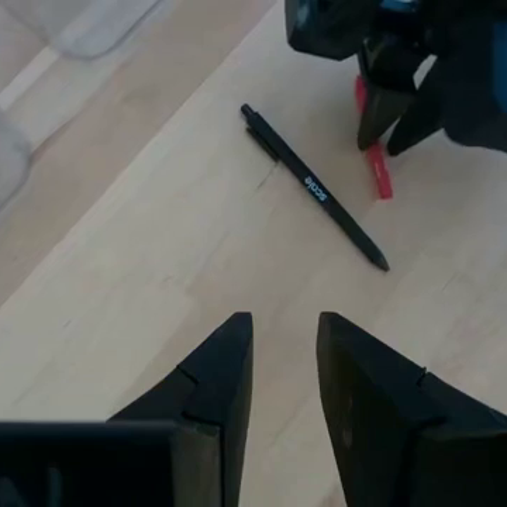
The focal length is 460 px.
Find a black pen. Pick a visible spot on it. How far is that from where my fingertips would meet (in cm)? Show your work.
Where the fingertips would meet: at (287, 338), depth ≈ 11.0 cm
Black pen: at (271, 141), depth ≈ 30.5 cm
Forward = object depth − fingertip depth = 30.5 − 11.0 = 19.5 cm
Right of the fingertips ≈ 0.7 cm
Down from the fingertips ≈ -9.7 cm
Total distance = √(forward² + right² + down²) = √(19.5² + 0.7² + (-9.7)²) = 21.8 cm
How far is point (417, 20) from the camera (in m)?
0.23
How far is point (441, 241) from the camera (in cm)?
31.4
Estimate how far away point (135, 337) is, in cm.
29.3
